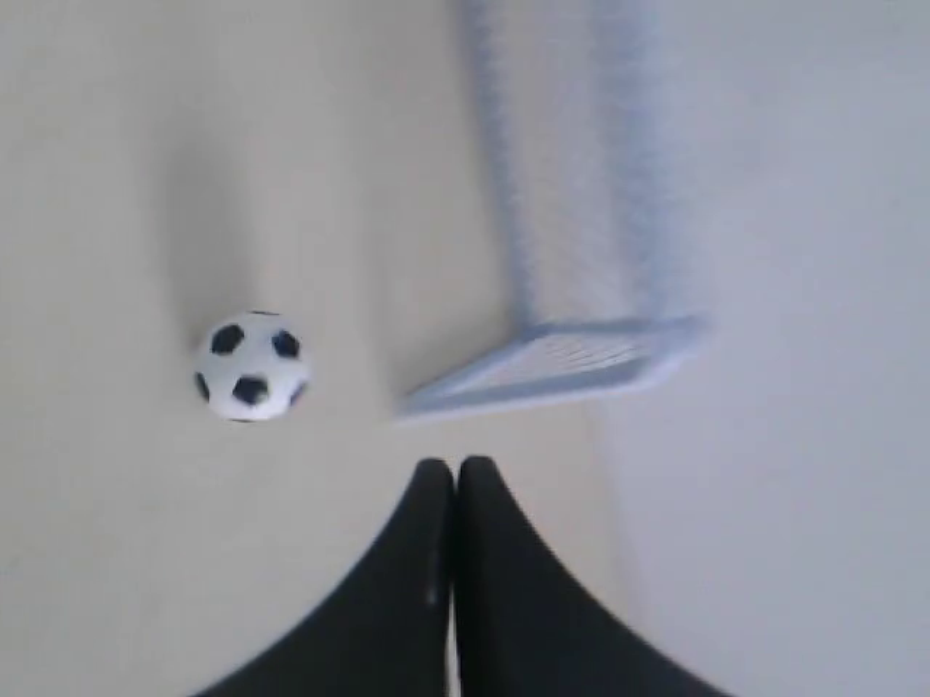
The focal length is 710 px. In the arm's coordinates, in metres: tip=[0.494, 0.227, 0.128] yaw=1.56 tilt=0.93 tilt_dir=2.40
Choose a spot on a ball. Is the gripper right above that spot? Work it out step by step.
Ball: pixel (250, 368)
Where the gripper would land: (144, 515)
Offset right in the image ≈ 0.025 m
Offset up in the image ≈ 0.049 m
Image right, in the arm's axes = (cos(yaw), sin(yaw)) = (cos(1.56), sin(1.56)) = (0.011, 1.000)
Image up, in the arm's axes = (-sin(yaw), cos(yaw)) = (-1.000, 0.011)
Move = offset right × image right + offset up × image up = 0.025 × (0.011, 1.000) + 0.049 × (-1.000, 0.011) = (-0.049, 0.026) m
Target = tip + move = (0.494, 0.227) + (-0.049, 0.026) = (0.445, 0.253) m
Length of the move = √((-0.049)² + 0.026²) = 0.055 m
Lined up (within 0.02 m)? 0.055 ≥ 0.02, so no
